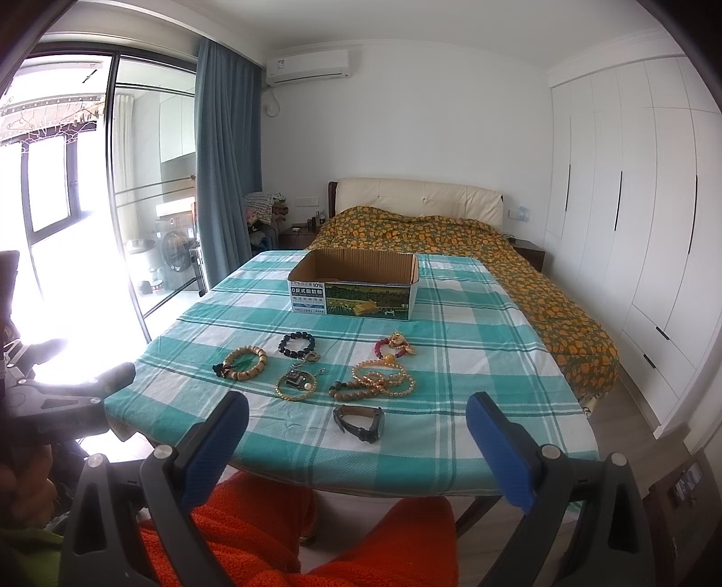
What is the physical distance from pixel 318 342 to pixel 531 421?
410 millimetres

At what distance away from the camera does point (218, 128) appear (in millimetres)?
1587

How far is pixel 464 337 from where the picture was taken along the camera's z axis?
1.783 ft

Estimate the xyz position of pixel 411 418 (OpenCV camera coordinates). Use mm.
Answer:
(80, 151, 369)

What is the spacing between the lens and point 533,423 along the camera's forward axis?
1.084 feet

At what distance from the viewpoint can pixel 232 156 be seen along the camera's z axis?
5.938 feet

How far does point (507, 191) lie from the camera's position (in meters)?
2.359

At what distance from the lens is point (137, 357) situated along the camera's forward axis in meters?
0.464

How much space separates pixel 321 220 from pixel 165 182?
6.102ft

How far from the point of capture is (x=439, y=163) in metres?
2.362

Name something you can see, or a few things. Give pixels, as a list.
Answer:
- air conditioner [308,68]

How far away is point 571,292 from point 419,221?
162.2 cm

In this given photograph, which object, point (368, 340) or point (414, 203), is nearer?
point (368, 340)

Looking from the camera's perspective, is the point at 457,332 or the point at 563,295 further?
the point at 563,295

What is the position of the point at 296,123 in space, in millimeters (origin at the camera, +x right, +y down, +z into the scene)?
(-616, -1954, 2344)

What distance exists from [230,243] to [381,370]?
195.7 cm

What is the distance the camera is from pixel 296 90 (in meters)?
2.144

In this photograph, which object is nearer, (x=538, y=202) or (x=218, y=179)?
(x=218, y=179)
